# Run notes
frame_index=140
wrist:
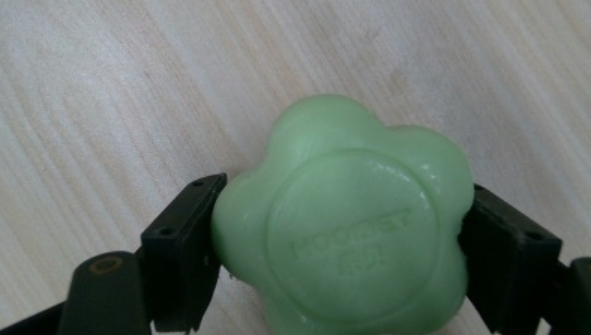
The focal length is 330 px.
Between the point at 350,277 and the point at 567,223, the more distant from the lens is the point at 567,223.
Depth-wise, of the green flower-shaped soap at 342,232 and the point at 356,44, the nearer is the green flower-shaped soap at 342,232.
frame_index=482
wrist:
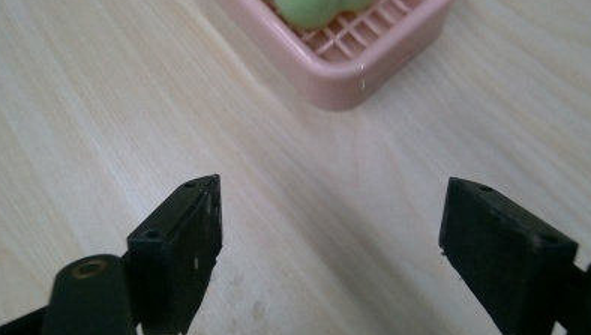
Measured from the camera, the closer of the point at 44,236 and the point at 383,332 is the point at 383,332.
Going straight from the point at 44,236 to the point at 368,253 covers 16.6 cm.
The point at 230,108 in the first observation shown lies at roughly 10.6 cm from the camera.
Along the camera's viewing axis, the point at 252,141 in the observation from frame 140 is 10.7 cm out.
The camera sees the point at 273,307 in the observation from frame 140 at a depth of 6.5 cm.
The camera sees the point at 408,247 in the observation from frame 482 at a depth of 14.8 cm.
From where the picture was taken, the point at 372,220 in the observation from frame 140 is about 6.2 cm away.
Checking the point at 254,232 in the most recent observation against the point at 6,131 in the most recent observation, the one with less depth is the point at 254,232 in the most recent observation.
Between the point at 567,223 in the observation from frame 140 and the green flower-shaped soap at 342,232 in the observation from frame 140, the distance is 9.7 cm.
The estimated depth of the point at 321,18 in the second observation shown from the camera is 14.1 cm.
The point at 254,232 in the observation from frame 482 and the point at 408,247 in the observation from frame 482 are 7.3 cm apart.
